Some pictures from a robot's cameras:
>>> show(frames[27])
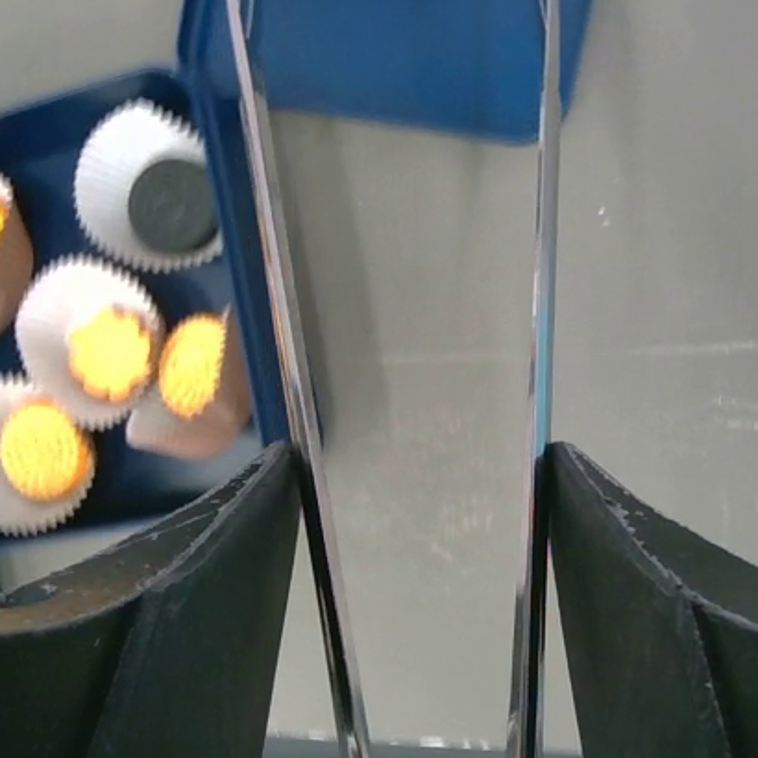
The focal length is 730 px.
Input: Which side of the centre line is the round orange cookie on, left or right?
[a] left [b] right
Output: a
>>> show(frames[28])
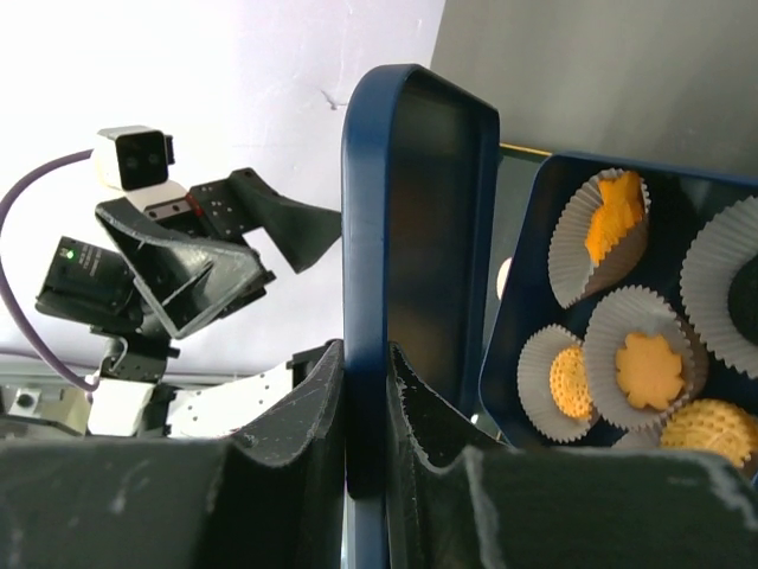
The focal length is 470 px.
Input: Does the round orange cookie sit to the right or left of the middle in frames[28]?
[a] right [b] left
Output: a
